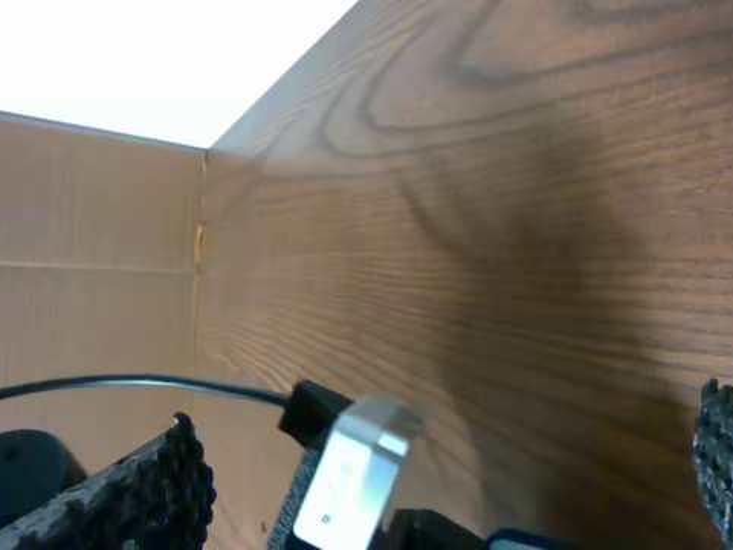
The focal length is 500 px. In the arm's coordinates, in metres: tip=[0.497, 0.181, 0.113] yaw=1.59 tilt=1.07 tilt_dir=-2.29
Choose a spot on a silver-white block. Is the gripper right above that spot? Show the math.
Silver-white block: pixel (350, 474)
Where the gripper would land: (723, 420)
Gap right in the image ~ -0.068 m
Gap up in the image ~ -0.016 m
Image right, in the arm's axes = (cos(yaw), sin(yaw)) = (cos(1.59), sin(1.59)) = (-0.019, 1.000)
Image up, in the arm's axes = (-sin(yaw), cos(yaw)) = (-1.000, -0.019)
Move = gap right * image right + gap up * image up = -0.068 * (-0.019, 1.000) + (-0.016) * (-1.000, -0.019) = (0.017, -0.068) m
Goal = tip + move = (0.497, 0.181) + (0.017, -0.068) = (0.514, 0.113) m
Length of the move = sqrt(0.017**2 + (-0.068)**2) = 0.070 m
Lined up (within 0.02 m)? 0.070 >= 0.02, so no
